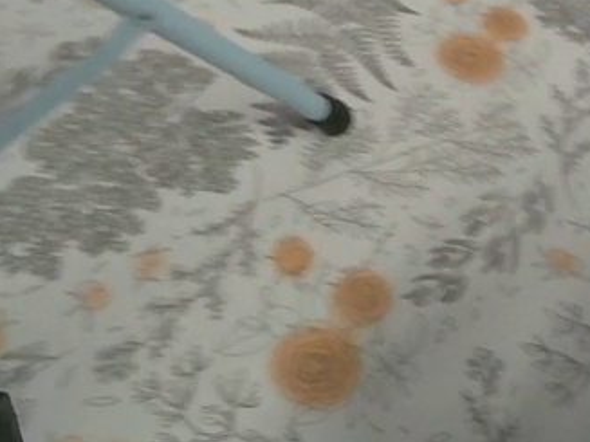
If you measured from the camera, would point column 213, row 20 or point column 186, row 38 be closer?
point column 186, row 38
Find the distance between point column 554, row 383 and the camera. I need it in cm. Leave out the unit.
35.6
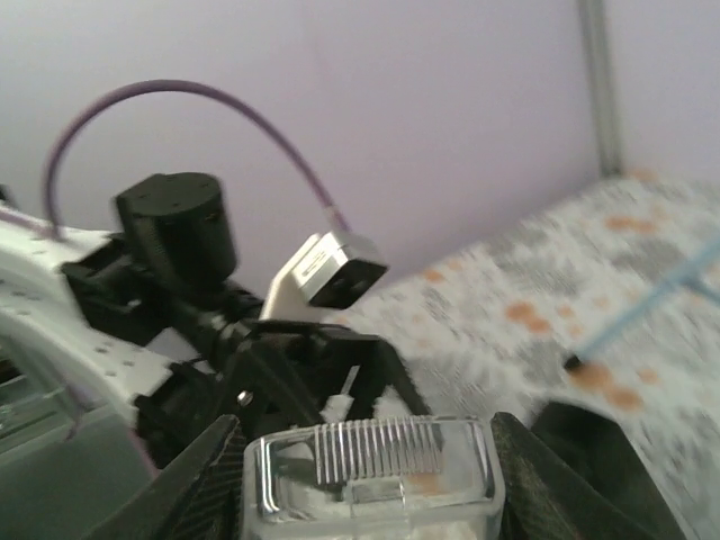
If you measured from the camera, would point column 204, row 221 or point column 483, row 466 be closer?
point column 483, row 466
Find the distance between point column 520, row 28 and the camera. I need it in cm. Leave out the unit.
75.2
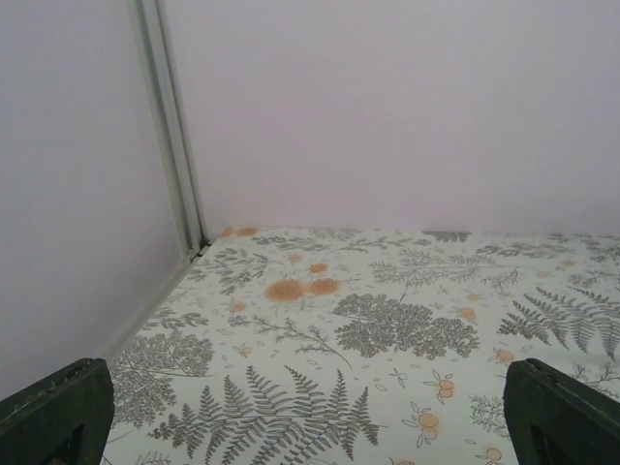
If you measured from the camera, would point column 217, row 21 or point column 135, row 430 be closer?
point column 135, row 430
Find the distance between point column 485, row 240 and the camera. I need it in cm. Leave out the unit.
50.6
